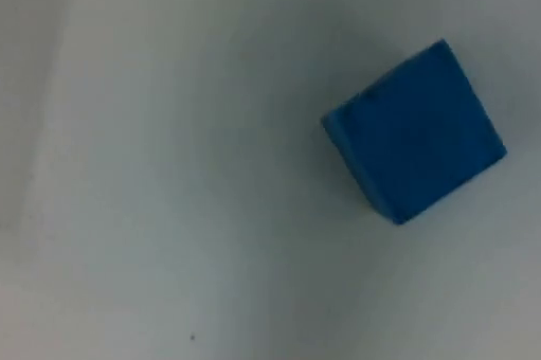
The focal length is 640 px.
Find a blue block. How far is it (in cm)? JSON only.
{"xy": [416, 130], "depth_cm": 23.6}
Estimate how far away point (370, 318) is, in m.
0.30
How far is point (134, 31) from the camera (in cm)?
27.2
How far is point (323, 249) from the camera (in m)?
0.29
